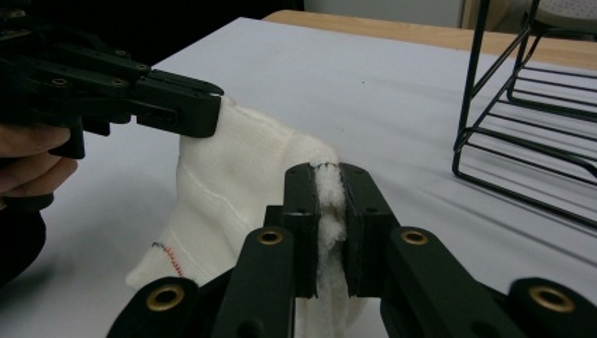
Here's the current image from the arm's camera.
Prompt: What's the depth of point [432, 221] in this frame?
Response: around 20.1 centimeters

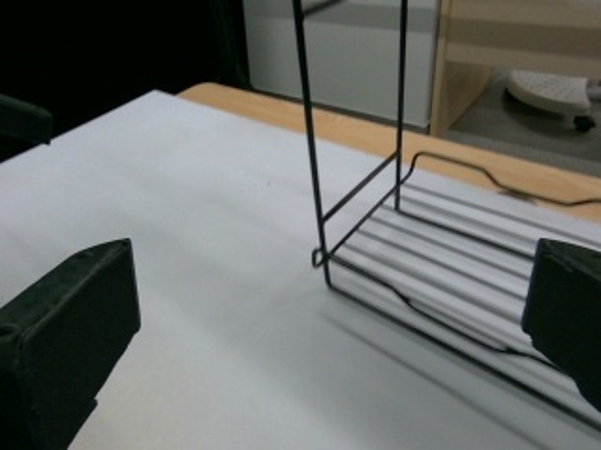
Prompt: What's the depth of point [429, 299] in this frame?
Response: around 29.3 centimeters

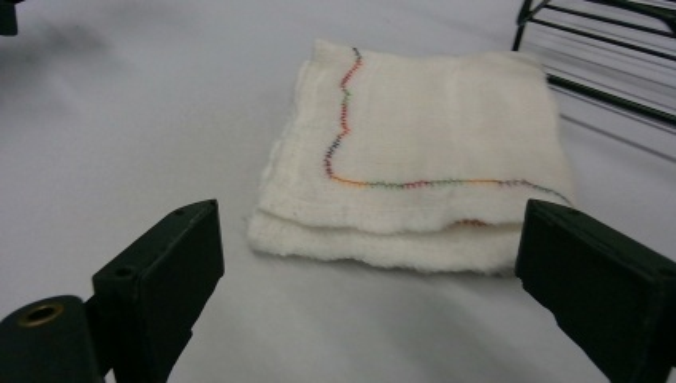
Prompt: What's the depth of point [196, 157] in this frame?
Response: around 21.1 centimeters

